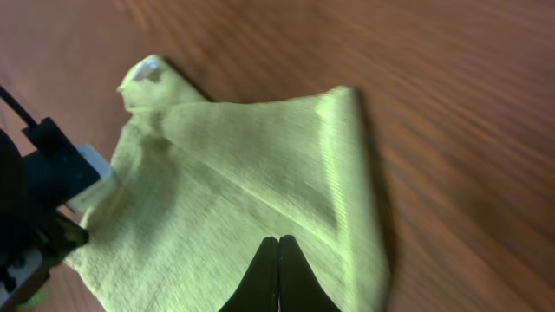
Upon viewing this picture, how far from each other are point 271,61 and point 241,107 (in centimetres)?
4.9

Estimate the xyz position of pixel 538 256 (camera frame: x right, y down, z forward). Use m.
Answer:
(0.148, 0.057, 0.157)

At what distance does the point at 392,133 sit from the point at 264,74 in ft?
0.393

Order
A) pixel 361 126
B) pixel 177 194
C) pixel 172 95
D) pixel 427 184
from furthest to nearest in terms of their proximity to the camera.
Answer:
1. pixel 172 95
2. pixel 177 194
3. pixel 361 126
4. pixel 427 184

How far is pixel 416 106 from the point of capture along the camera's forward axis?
0.195 metres

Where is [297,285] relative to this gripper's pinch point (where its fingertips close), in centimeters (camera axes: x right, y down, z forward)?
(0.5, -0.5, -3.1)

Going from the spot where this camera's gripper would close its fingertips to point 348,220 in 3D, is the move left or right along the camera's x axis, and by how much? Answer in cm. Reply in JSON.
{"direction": "right", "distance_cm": 5.2}

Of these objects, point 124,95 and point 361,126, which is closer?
point 361,126

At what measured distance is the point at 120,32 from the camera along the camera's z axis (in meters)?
0.340

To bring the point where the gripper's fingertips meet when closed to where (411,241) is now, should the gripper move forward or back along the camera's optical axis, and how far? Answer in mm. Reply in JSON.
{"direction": "forward", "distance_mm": 87}

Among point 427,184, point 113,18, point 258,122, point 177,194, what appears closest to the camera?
point 427,184

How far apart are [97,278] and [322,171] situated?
250 millimetres

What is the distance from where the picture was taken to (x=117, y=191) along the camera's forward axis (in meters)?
0.292

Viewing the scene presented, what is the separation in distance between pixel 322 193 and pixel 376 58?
110 mm

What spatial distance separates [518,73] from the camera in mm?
176

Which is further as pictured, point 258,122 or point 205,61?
point 205,61

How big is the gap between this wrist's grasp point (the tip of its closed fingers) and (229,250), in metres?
0.148

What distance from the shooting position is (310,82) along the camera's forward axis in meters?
0.230

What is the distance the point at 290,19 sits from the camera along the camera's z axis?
24.8 centimetres

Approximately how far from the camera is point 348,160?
20.7 centimetres

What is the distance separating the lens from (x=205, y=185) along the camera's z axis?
0.826 ft

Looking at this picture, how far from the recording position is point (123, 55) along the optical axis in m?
0.330

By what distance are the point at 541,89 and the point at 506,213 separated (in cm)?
7.9

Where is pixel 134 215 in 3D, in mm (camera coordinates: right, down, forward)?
(-139, 60, 277)

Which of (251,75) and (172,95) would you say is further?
(172,95)

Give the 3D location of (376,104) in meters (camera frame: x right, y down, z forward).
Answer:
(0.075, -0.037, 0.206)

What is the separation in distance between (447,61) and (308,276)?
191 mm
